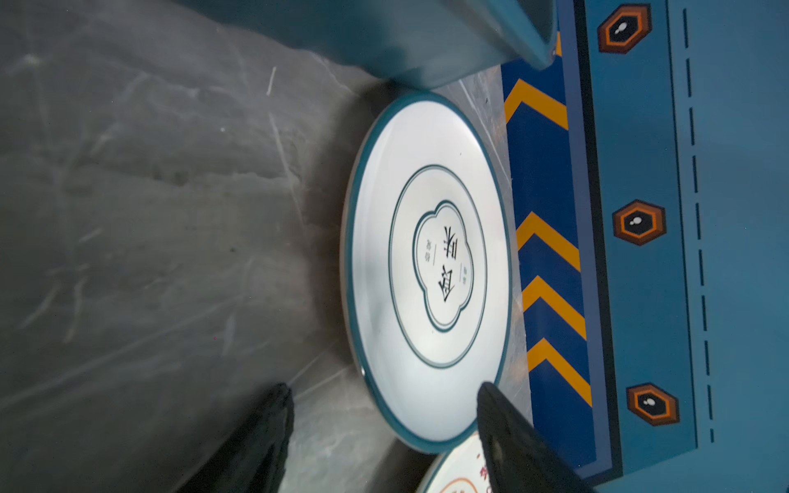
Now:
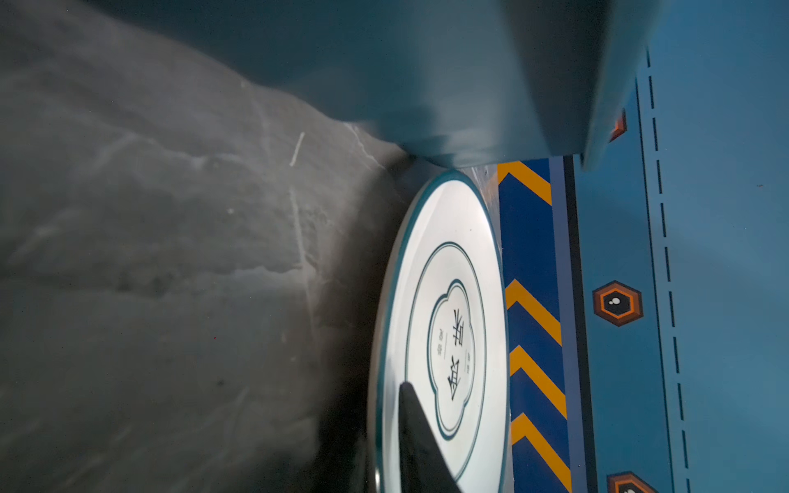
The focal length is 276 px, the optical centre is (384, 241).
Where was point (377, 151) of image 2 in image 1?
[350, 81]
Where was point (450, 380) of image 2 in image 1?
[442, 284]
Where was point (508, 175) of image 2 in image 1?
[521, 104]
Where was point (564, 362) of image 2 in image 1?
[583, 287]
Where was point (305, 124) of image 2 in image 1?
[276, 60]
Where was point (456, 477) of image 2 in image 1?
[453, 362]
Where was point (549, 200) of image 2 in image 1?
[565, 124]
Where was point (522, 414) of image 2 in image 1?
[542, 340]
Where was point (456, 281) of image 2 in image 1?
[446, 202]
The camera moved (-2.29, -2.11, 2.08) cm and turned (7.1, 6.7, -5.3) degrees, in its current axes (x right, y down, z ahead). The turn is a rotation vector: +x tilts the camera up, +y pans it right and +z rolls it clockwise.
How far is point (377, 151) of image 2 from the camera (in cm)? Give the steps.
In image 1: (350, 81)
Lens distortion: small, but non-square pixels can throw off triangulation
Depth ≈ 11.6 cm
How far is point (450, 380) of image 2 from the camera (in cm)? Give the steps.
In image 1: (442, 284)
Lens distortion: small, but non-square pixels can throw off triangulation
Depth ≈ 14.9 cm
